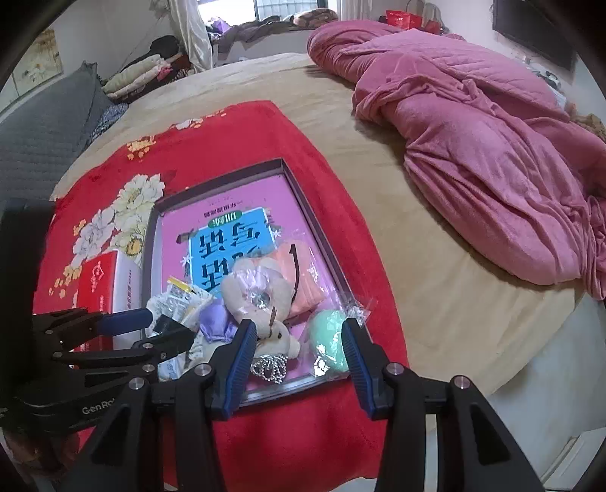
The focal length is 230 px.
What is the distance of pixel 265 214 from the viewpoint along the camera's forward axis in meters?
0.307

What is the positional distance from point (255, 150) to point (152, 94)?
1439 millimetres

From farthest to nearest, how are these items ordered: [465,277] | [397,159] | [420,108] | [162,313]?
1. [397,159]
2. [420,108]
3. [465,277]
4. [162,313]

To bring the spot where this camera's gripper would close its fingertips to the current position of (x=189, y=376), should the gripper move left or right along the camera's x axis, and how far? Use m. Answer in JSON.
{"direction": "left", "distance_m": 0.041}

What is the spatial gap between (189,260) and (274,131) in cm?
32.0

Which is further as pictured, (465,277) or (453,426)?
(465,277)

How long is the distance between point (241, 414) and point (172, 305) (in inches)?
4.94

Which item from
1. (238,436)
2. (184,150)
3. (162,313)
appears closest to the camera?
(238,436)

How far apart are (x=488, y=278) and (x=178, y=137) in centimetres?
70.1

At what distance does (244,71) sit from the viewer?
886mm

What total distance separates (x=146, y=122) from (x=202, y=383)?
1.037 m

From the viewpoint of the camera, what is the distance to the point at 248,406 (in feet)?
0.614

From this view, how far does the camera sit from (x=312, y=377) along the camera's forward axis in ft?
0.623

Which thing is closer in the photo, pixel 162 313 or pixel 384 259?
pixel 162 313

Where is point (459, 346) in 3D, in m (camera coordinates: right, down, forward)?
(0.179, 0.093, 0.204)

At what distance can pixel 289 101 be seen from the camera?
0.549 meters

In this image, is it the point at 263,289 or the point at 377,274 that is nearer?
the point at 263,289

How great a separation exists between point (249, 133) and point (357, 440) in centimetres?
55.0

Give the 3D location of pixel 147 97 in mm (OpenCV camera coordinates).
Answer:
(-1031, -1120, 990)

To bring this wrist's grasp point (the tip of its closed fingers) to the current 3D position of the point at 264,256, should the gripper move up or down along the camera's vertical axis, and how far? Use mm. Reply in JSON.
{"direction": "up", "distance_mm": 46}

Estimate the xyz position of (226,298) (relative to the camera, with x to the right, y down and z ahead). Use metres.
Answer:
(-0.064, 0.029, 0.192)

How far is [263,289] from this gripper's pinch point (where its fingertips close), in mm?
78

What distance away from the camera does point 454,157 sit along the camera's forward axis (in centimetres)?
23.6

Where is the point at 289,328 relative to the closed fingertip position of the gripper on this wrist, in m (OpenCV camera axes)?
(-0.012, 0.027, 0.096)

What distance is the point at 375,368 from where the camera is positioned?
7.8 centimetres

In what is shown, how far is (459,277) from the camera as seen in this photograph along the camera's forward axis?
244mm

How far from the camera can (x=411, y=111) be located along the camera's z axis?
0.280 metres
